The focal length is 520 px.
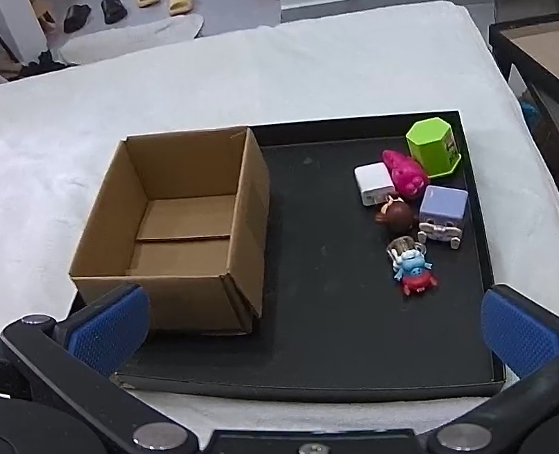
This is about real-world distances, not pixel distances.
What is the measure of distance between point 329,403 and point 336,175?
281mm

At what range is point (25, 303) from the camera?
56.3 centimetres

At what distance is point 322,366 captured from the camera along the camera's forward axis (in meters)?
0.45

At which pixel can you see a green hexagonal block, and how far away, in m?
(433, 143), 0.532 m

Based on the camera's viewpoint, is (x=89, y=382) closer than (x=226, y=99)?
Yes

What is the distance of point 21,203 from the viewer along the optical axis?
2.294 ft

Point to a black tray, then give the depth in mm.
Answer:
(320, 351), 462 mm

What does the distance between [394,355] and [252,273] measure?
0.15 meters

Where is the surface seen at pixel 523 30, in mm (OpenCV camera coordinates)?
(409, -323, 753)

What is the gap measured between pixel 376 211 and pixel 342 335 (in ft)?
0.51

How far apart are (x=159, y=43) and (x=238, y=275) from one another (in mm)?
1696

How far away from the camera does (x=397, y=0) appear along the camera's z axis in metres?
1.72

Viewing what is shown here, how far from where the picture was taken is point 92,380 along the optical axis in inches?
2.83

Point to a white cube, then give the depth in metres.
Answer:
(374, 184), 0.550 metres

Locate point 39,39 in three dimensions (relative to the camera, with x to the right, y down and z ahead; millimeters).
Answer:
(-1085, -803, 2027)

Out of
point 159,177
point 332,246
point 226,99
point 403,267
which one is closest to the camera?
point 403,267

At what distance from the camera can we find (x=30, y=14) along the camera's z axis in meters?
1.94

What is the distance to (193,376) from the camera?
467 millimetres

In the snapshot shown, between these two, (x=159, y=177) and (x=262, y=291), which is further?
(x=159, y=177)

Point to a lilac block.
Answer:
[443, 213]

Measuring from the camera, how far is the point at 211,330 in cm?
47.3
